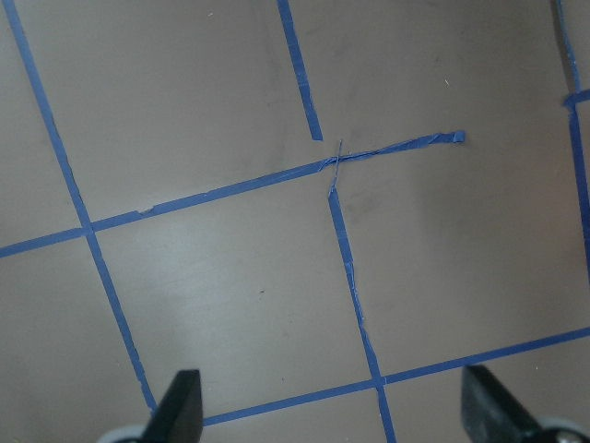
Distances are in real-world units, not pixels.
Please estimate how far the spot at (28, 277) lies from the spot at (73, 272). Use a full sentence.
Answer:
The distance separating the spot at (28, 277) and the spot at (73, 272) is roughly 4.9 centimeters.
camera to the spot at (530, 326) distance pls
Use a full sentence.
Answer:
Looking through the camera, the spot at (530, 326) is about 44.3 centimeters away.
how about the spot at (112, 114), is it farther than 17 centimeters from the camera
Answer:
Yes.
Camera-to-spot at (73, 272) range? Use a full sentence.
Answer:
In camera coordinates, the spot at (73, 272) has a depth of 43.9 centimeters.
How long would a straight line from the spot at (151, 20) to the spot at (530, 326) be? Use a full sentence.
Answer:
The straight-line distance between the spot at (151, 20) and the spot at (530, 326) is 47.9 centimeters.
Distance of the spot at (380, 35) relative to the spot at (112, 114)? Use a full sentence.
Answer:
The segment joining the spot at (112, 114) and the spot at (380, 35) has a length of 26.3 centimeters.
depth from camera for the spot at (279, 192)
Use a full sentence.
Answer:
The camera's distance to the spot at (279, 192) comes out to 42.1 centimeters.
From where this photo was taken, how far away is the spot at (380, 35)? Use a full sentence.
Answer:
By my estimate, the spot at (380, 35) is 39.3 centimeters from the camera.
